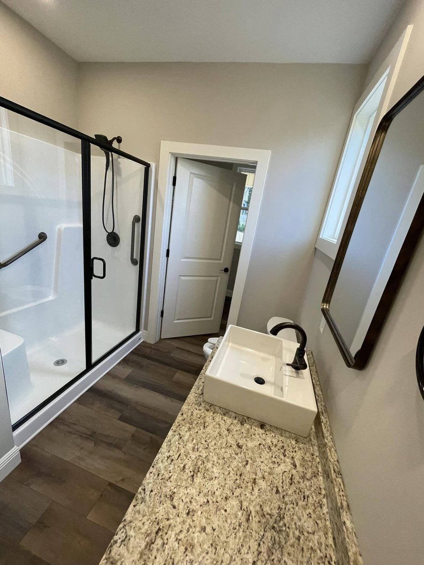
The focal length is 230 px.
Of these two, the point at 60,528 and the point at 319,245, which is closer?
the point at 60,528

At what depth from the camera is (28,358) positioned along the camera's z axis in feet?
6.53

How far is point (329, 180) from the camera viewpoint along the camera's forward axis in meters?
1.79

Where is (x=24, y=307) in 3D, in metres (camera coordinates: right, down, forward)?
(-1.68, 0.23, 2.04)

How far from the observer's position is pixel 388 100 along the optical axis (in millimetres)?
978

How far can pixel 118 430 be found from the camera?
1.63 m

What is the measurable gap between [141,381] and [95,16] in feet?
9.08

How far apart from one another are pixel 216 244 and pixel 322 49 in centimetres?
168

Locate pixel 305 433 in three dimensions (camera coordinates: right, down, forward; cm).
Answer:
(35, 57, 86)

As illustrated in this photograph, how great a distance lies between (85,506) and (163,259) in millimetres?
1857

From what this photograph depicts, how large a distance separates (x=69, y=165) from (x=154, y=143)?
32.9 inches

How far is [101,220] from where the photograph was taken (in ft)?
7.56

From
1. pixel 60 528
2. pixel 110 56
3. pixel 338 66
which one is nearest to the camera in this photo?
pixel 60 528

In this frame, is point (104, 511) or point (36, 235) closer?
point (104, 511)

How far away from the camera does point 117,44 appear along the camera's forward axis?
1792 millimetres

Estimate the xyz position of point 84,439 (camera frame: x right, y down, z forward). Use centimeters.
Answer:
(-85, 105, 152)

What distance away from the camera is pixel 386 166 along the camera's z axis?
85 centimetres

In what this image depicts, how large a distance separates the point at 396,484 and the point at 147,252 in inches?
90.1

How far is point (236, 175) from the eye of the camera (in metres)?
2.46

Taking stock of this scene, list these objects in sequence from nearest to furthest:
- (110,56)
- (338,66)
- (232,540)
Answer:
(232,540), (338,66), (110,56)

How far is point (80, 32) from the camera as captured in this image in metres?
1.73

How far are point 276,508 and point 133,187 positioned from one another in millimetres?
2422

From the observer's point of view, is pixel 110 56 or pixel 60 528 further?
pixel 110 56
